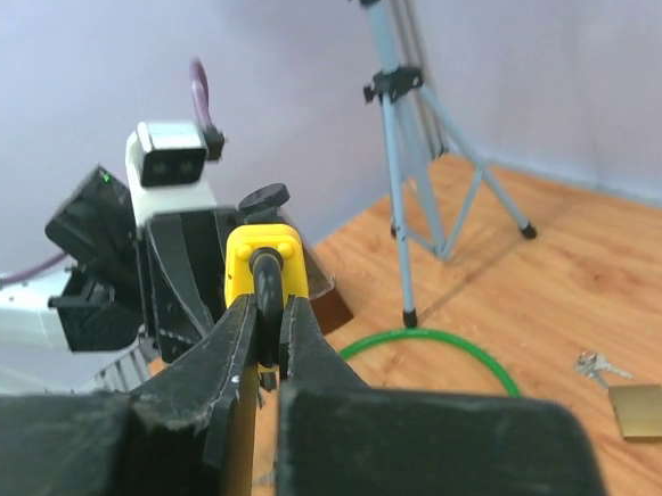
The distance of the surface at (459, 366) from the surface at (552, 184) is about 0.39 metres.
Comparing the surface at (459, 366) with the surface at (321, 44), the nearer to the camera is the surface at (459, 366).
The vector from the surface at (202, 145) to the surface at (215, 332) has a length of 0.23 metres.
